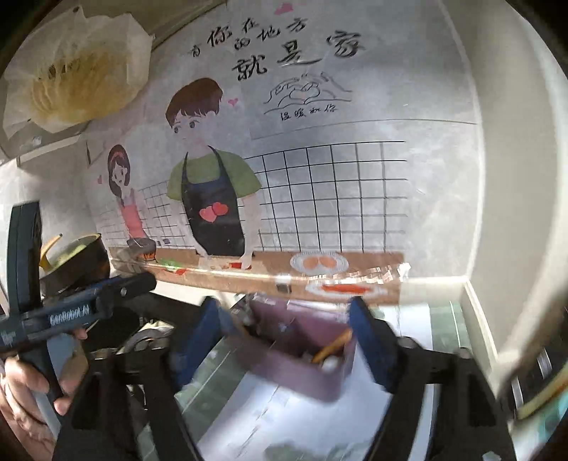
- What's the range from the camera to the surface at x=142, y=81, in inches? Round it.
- 13 inches
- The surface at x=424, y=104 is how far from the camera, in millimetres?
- 233 millimetres
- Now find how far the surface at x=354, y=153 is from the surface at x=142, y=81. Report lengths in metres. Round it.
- 0.51 metres
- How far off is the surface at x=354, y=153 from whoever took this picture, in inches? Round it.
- 12 inches
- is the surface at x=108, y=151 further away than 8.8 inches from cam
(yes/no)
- yes
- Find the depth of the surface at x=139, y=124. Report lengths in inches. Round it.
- 17 inches
